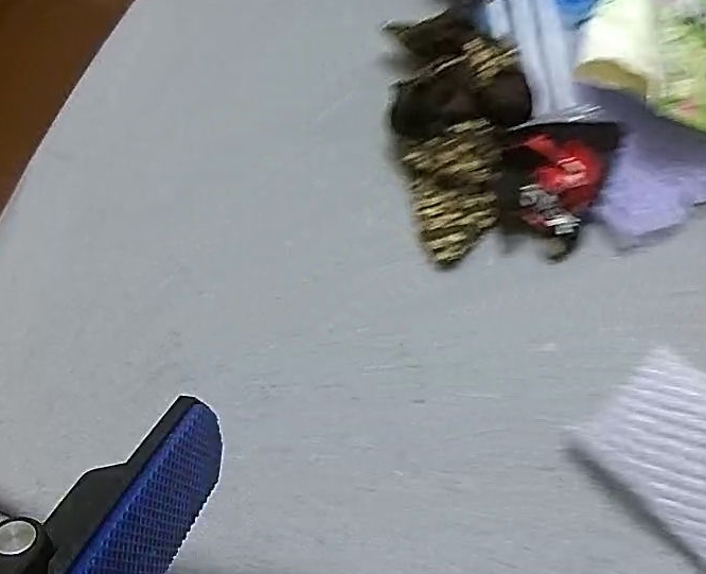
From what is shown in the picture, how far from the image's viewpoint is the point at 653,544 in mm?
215

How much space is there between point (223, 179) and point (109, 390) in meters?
0.119

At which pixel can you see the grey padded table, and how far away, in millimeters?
(226, 270), 295 millimeters

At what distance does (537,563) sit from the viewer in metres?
0.219

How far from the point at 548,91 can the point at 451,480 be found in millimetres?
193

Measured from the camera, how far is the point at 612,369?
25.3 centimetres

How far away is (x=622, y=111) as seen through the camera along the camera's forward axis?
300mm

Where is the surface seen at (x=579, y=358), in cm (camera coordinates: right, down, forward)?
(9.2, 3.0, 25.7)

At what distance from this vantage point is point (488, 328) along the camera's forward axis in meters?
0.269

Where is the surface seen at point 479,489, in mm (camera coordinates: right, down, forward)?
(45, 77, 235)

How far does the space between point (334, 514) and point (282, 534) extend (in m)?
0.021

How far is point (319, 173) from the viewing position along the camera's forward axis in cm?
31.9

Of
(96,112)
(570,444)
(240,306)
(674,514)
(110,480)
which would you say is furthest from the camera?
(96,112)

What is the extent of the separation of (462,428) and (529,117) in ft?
0.487

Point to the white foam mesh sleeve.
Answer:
[676, 487]

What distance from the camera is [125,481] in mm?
92

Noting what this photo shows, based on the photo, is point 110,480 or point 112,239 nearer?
point 110,480

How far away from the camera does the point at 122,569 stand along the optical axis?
84 mm

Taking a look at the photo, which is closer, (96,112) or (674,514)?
(674,514)
